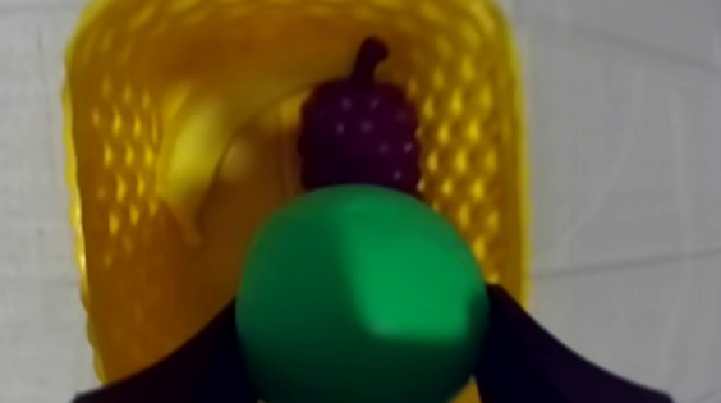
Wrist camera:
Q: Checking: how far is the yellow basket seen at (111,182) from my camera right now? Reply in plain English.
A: The yellow basket seen at (111,182) has a depth from the camera of 7 in.
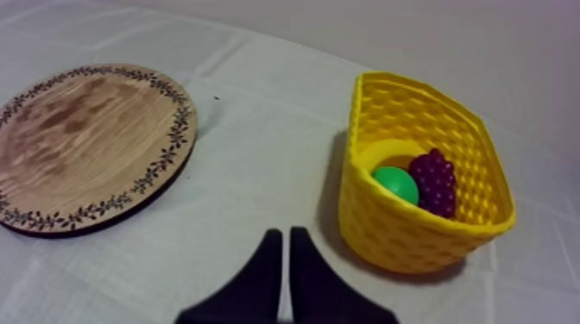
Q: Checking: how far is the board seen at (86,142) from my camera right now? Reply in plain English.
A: The board seen at (86,142) has a depth from the camera of 13 in.
